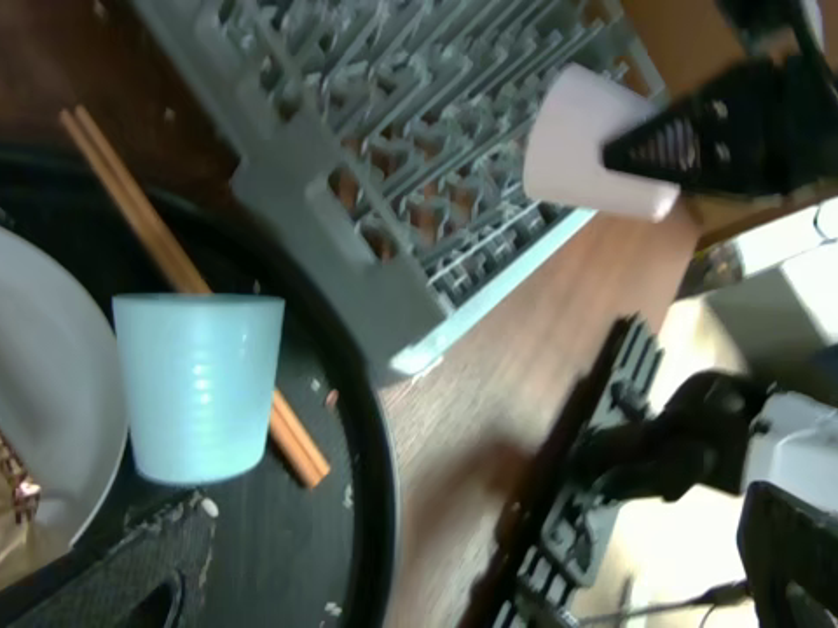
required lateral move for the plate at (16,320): Left.
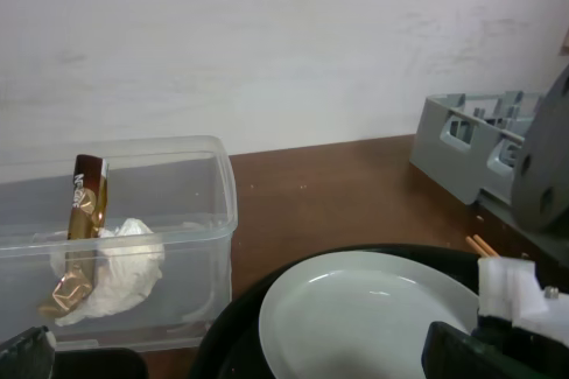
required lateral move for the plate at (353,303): Right.
